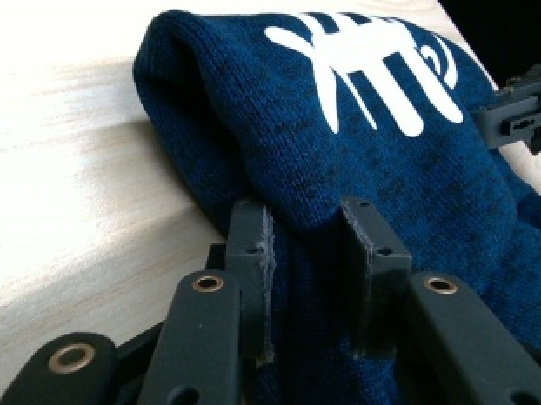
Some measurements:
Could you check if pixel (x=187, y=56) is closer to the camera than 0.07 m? no
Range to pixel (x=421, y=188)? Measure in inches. 5.4 in
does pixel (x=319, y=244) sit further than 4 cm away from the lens yes
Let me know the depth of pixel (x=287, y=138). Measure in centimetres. 8.5 cm
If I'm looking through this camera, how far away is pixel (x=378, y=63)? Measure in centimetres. 14.4 cm
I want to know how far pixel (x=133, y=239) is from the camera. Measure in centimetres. 10.0 cm
